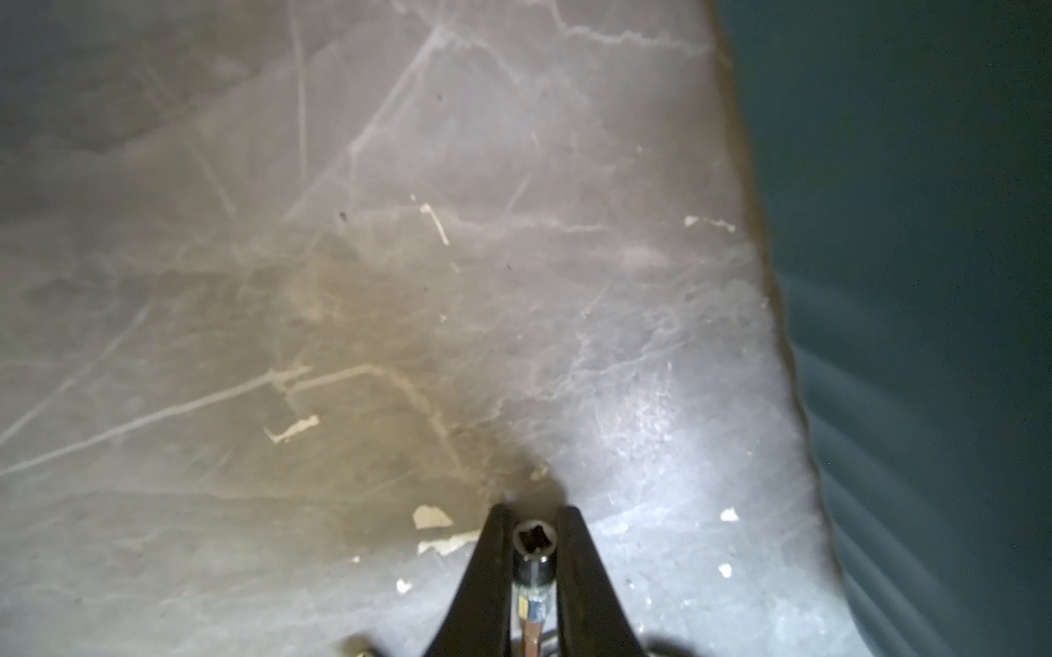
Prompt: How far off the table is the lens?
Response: approximately 8.3 cm

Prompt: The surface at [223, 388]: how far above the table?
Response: approximately 0.0 cm

